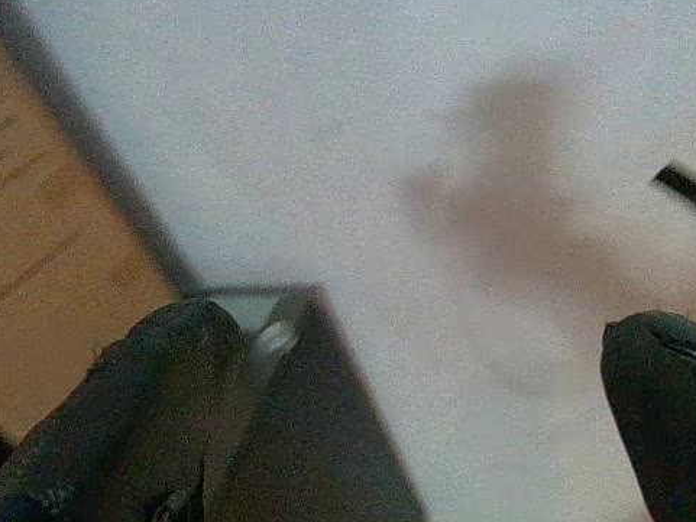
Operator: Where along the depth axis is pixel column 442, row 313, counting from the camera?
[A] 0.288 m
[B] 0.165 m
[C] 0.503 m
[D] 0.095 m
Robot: C
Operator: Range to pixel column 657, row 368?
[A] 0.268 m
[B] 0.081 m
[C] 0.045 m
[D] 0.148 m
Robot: B
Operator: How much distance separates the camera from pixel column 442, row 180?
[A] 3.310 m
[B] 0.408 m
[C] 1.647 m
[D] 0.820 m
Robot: B
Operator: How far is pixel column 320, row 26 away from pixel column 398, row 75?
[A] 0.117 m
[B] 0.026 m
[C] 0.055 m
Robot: C
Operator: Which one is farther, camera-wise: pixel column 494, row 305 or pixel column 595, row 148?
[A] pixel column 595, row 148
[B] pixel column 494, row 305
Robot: B
